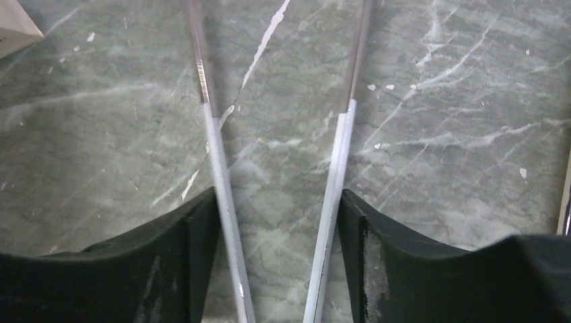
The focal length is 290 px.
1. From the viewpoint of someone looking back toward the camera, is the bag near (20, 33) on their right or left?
right
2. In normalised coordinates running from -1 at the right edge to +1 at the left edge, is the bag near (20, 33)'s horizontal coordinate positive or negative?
positive
